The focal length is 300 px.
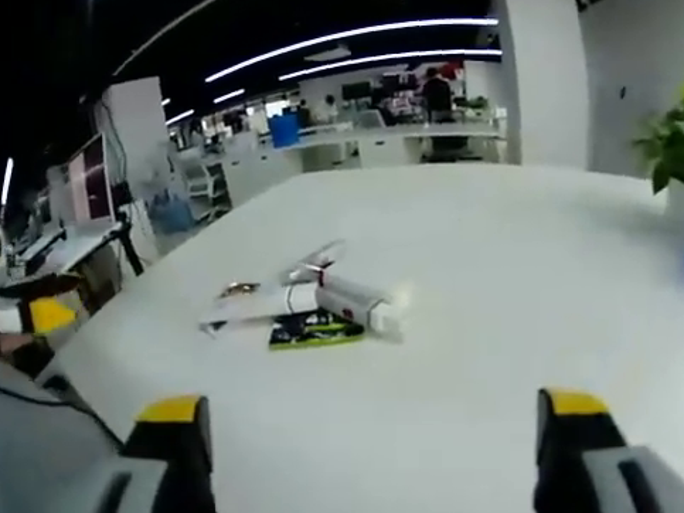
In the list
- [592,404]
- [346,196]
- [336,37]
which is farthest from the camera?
[336,37]

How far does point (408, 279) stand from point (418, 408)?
21.4cm

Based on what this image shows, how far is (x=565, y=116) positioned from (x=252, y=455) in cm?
295.4

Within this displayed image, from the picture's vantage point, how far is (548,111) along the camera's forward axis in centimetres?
188.1

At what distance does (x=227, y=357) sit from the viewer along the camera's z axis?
33.8 cm

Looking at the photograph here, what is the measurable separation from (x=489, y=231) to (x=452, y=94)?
3.95m

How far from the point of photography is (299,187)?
3.482ft

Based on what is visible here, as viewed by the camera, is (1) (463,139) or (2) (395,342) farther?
(1) (463,139)

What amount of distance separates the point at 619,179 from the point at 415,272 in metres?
1.05

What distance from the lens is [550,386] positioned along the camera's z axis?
0.690 ft

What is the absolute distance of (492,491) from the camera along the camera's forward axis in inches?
5.78

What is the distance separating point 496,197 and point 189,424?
2.515 feet

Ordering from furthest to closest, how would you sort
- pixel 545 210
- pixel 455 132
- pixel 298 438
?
pixel 455 132 > pixel 545 210 > pixel 298 438

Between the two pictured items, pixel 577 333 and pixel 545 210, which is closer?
pixel 577 333

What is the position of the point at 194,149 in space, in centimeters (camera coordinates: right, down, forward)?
(-194.4, -138.5, 335.2)

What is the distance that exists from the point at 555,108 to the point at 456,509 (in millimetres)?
2856

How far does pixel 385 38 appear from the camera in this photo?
4.64 m

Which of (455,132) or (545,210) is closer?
(545,210)

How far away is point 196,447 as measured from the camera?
6.7 cm

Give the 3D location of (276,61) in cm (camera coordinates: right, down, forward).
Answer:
(-137.9, -383.7, 485.6)

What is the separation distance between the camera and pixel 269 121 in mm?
2815

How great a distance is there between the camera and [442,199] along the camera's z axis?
0.71 metres

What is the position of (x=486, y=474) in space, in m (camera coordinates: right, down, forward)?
(0.106, 0.168, 0.161)
